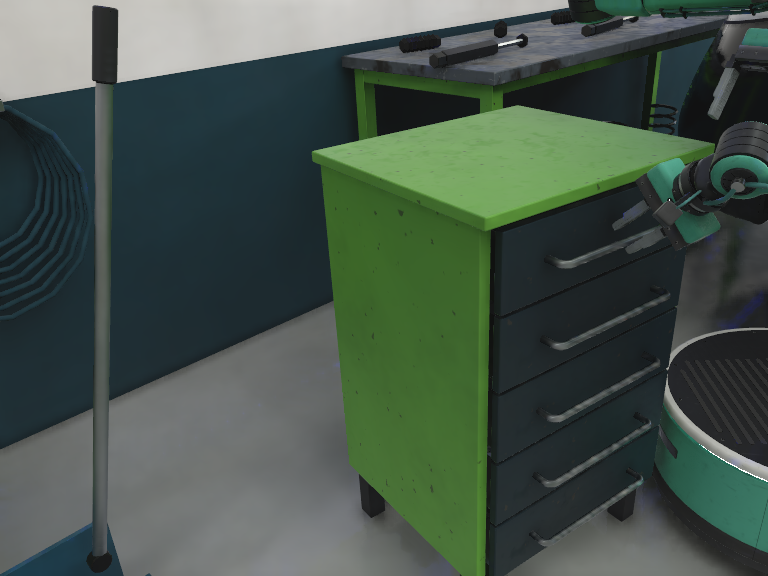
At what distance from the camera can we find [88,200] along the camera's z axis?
1.694 m

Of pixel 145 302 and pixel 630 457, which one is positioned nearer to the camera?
pixel 630 457

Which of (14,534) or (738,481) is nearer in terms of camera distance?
(738,481)

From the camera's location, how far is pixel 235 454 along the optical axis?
5.762 feet

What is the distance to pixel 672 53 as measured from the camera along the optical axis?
3652 mm

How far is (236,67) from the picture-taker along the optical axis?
196.5 cm

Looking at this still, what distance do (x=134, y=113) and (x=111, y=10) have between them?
0.910 m

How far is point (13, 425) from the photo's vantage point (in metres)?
1.830

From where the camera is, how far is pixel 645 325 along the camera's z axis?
1.192m

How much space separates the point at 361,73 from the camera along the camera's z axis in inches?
86.12

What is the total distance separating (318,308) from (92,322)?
2.595 ft

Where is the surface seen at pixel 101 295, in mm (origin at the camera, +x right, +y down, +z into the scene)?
(-432, 11, 1059)

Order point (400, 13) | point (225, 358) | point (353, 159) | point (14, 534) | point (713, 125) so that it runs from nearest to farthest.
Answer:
point (353, 159) → point (14, 534) → point (713, 125) → point (225, 358) → point (400, 13)

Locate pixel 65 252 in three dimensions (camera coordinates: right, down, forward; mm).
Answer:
(-823, -92, 1790)

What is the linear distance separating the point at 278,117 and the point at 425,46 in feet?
1.706

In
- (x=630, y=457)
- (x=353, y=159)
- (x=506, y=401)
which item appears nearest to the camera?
(x=506, y=401)

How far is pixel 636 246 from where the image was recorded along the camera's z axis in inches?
39.21

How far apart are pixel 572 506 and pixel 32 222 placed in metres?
1.410

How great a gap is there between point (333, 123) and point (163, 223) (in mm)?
655

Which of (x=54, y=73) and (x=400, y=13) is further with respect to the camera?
(x=400, y=13)

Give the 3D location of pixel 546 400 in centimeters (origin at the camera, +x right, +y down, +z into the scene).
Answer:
(25.7, 17.8, 109.7)

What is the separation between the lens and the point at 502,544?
45.94 inches

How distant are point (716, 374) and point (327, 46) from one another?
145.7 centimetres
